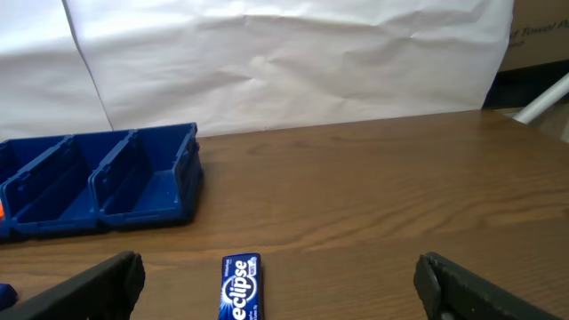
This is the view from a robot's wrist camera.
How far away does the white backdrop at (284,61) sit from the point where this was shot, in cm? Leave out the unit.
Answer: 56
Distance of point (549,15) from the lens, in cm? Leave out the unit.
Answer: 64
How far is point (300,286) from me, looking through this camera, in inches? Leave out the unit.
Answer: 11
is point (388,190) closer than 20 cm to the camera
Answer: no
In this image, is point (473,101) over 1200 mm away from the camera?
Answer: no
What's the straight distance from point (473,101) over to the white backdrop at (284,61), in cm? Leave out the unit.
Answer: 44
